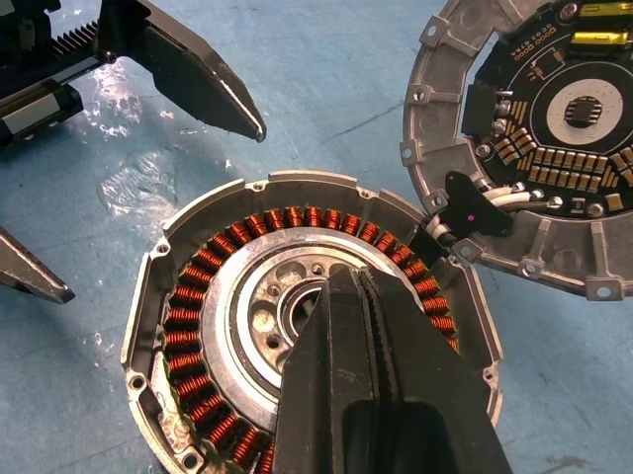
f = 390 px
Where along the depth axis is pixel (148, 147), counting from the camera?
From the lens, pixel (148, 147) is about 169 millimeters away.

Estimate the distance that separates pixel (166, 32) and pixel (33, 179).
Measured point to point, pixel (166, 32) and pixel (33, 179) are 77 millimeters apart.

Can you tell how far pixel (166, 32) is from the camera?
The depth at pixel (166, 32) is 145 millimeters.

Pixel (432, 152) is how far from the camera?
Seen from the camera, pixel (432, 152) lies at a depth of 121 millimeters.

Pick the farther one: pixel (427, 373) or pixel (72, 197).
Between pixel (427, 373) and pixel (72, 197), the object deeper in the scene is pixel (72, 197).

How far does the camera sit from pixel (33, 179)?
The photo places pixel (33, 179) at a depth of 150 millimeters.

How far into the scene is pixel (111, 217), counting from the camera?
Looking through the camera, pixel (111, 217) is about 147 millimeters away.

